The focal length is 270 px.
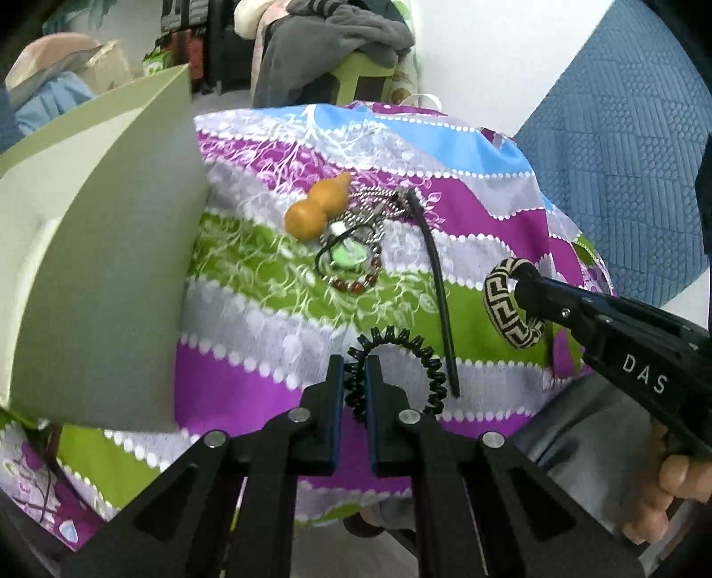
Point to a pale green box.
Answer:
(107, 276)

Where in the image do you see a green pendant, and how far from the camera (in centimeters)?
(352, 257), 17.8 centimeters

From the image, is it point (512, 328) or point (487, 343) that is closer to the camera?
point (512, 328)

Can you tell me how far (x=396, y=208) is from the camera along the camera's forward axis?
0.730ft

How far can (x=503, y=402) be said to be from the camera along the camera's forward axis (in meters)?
0.160

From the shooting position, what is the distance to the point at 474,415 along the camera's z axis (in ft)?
0.498

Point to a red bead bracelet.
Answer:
[356, 285]

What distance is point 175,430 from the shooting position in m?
0.107

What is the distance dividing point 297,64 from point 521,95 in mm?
491

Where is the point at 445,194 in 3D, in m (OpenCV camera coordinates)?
(0.087, -0.093, 0.236)

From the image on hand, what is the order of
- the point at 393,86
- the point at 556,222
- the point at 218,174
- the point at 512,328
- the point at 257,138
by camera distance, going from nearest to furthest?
the point at 512,328, the point at 218,174, the point at 257,138, the point at 556,222, the point at 393,86

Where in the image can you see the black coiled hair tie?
(401, 356)

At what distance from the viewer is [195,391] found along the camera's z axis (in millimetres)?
119

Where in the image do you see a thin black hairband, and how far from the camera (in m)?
(440,284), 0.187 m

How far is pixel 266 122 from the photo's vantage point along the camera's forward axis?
0.726 ft

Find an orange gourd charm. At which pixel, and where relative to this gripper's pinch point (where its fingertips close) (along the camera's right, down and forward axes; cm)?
[317,206], offset (-2.3, -9.0, 3.9)

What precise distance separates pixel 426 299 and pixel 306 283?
0.270 feet

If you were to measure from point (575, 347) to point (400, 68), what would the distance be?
80.8 cm

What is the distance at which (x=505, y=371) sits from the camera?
0.170 m

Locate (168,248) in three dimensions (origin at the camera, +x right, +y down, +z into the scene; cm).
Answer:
(-9.5, -2.3, 11.6)

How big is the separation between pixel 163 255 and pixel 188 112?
0.086 metres

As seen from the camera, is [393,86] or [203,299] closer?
[203,299]

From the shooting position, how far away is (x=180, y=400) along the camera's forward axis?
0.377 ft
